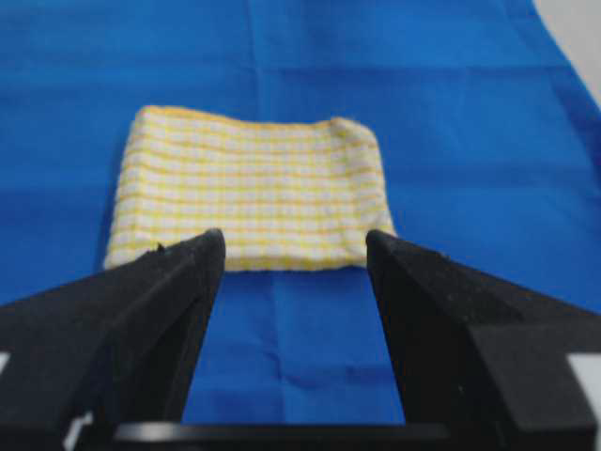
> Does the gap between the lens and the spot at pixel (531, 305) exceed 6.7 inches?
No
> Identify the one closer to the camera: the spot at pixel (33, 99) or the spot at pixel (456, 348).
The spot at pixel (456, 348)
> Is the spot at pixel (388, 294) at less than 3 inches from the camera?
No
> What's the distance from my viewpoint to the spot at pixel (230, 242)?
Roughly 14.7 inches
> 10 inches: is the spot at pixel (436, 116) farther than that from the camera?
Yes
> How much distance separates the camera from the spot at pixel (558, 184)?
Roughly 17.3 inches
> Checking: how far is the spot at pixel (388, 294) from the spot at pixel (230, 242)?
Roughly 9.4 inches
